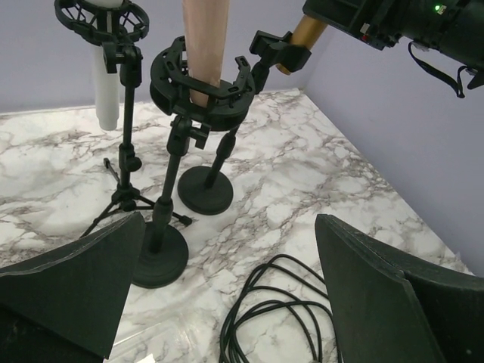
[request] How much more must the gripper move forward for its fingers to be level with the tripod at pixel x=125, y=200?
A: 1.353 m B: 0.702 m C: 0.364 m D: 0.189 m
[reply] D
[request] Could you work out how far sideways the hand needs to shift to line up with the white microphone at pixel x=106, y=91?
A: 0.172 m left B: 0.172 m right
[reply] A
[request] If the hand keeps moving straight where it points, how far until the fingertips are level with the white microphone at pixel x=106, y=91?
A: 0.257 m B: 0.126 m
[reply] A
[request] How far should you strafe to line up with the tripod at pixel x=125, y=200?
A: 0.174 m left B: 0.174 m right
[reply] A
